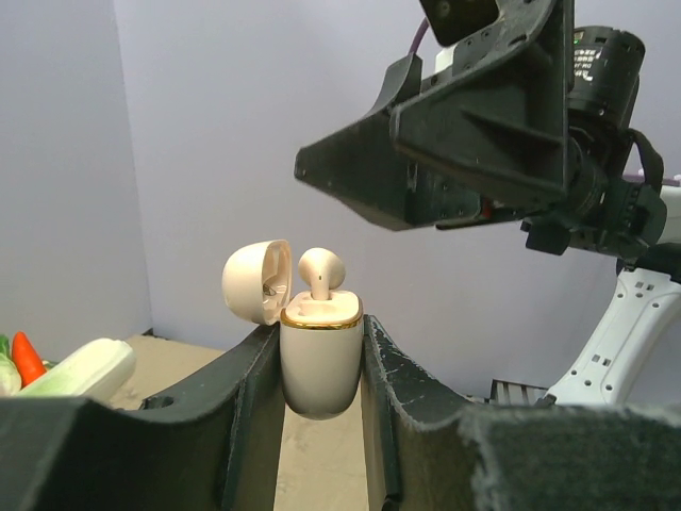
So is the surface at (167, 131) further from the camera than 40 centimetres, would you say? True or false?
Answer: True.
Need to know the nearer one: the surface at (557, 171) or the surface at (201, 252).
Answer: The surface at (557, 171).
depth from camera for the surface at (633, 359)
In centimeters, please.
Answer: 41.8 centimetres.
